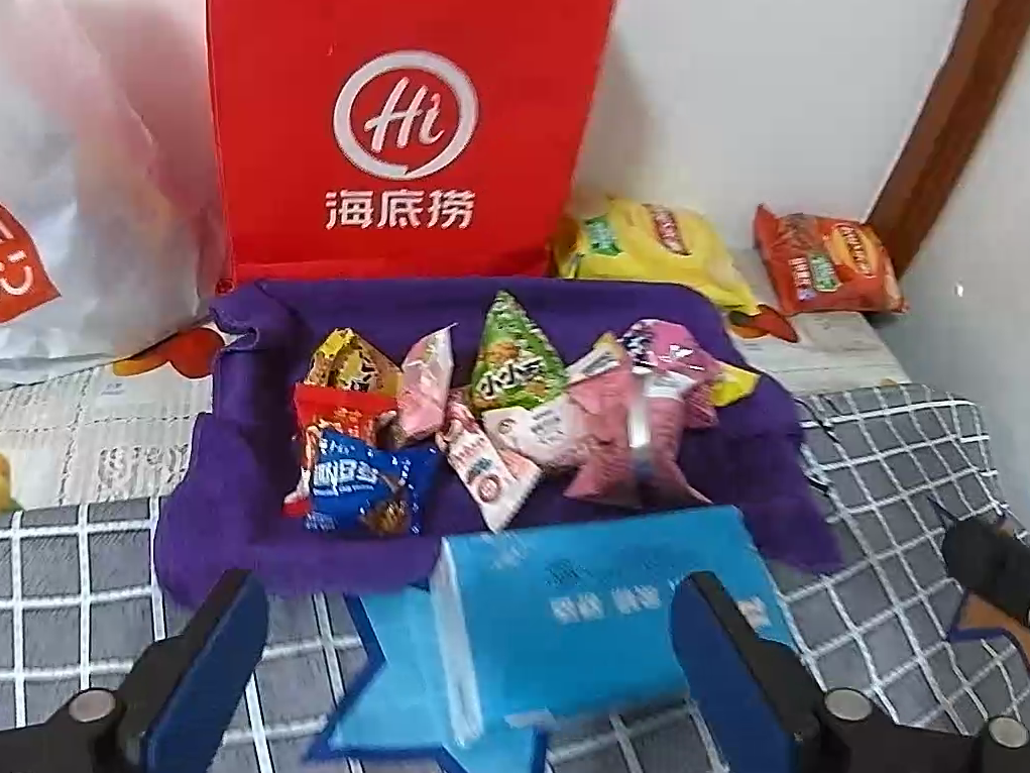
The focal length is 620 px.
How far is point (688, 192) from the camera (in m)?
0.540
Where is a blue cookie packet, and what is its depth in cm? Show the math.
Position in the image: (365, 489)
Edges: (311, 478), (424, 497)
Size in the image = √((424 - 311)² + (497 - 478)²) = 115 px
Physical size ≈ 5.8 cm
Depth = focal length · physical size / size in the image = 620 · 5.8 / 115 = 31.3 cm
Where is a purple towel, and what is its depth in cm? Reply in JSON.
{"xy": [219, 522], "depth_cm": 27.4}
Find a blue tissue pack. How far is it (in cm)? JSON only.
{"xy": [550, 622], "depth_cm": 24.3}
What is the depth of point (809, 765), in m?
0.063
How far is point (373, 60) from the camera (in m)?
0.300
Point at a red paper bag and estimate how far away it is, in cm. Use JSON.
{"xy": [405, 75], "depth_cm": 31.1}
